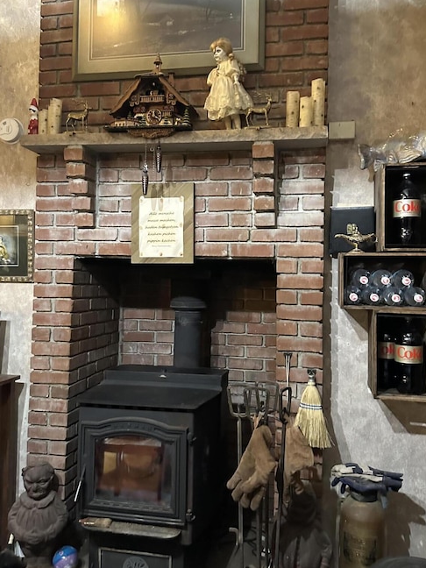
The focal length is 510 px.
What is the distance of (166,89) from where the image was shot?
222cm

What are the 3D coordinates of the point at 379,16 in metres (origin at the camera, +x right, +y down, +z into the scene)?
(0.78, -1.25, 2.33)

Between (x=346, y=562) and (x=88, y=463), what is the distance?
1133mm

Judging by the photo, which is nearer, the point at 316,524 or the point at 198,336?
the point at 316,524

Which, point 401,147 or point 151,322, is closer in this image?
point 401,147

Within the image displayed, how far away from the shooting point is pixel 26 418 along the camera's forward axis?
2.66 m

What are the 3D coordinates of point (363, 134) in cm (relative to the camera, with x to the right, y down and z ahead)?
(70, -70, 235)

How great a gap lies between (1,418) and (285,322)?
1476mm

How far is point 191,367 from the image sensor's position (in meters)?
2.59

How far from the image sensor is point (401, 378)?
2.22m

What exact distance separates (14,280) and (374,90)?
202cm

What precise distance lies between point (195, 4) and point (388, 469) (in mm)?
2355

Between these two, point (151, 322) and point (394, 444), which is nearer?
point (394, 444)

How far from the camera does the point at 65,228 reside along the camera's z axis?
2.51 m

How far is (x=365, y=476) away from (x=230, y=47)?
1.91m

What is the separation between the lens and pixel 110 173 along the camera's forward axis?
8.15 ft

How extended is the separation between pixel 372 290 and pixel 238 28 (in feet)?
4.45

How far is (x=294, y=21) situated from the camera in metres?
2.30

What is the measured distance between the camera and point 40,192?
254cm

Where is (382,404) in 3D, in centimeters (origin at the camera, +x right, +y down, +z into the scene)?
(77, 55, 237)

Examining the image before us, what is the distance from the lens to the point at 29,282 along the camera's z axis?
263 cm
